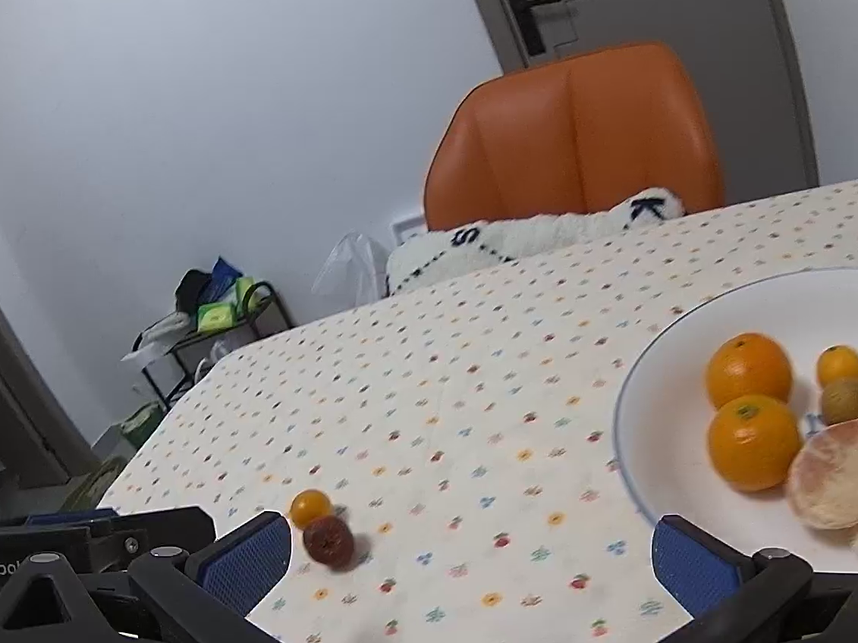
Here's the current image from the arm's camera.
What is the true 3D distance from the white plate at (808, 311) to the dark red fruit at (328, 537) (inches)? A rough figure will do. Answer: 10in
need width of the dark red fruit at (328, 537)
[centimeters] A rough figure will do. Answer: 3cm
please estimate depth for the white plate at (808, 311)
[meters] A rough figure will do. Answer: 0.25m
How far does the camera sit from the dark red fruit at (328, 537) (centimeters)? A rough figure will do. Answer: 26cm
